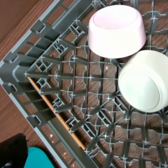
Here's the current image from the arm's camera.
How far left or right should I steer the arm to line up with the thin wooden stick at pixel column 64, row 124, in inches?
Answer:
left 3.6 inches
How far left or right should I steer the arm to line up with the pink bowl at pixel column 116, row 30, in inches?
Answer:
right 1.0 inches
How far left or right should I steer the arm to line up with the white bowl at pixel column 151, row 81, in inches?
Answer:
right 3.1 inches
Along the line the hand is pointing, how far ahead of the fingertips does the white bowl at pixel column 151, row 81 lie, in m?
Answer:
0.158 metres
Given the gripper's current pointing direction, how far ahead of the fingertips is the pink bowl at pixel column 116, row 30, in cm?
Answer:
20.5 centimetres
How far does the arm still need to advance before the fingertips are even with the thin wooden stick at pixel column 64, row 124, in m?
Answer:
0.244 metres
